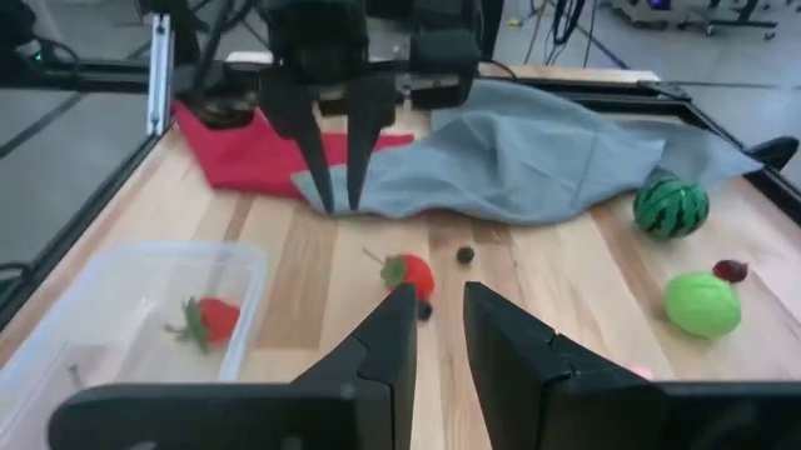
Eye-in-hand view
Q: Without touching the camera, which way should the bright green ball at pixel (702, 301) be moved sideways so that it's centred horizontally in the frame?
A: Left
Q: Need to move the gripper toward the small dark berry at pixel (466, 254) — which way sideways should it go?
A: Right
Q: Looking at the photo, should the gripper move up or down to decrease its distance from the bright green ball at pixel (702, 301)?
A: Down
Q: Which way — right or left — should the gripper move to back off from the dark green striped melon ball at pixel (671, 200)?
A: Left
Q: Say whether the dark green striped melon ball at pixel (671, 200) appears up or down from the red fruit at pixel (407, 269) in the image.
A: Up
